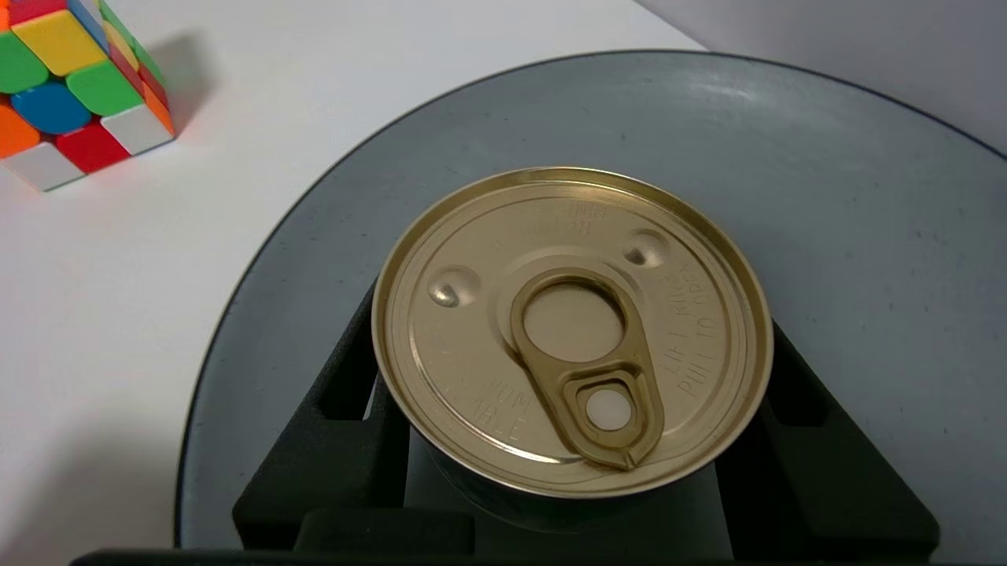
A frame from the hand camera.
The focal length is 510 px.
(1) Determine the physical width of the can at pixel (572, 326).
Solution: About 2.8 inches.
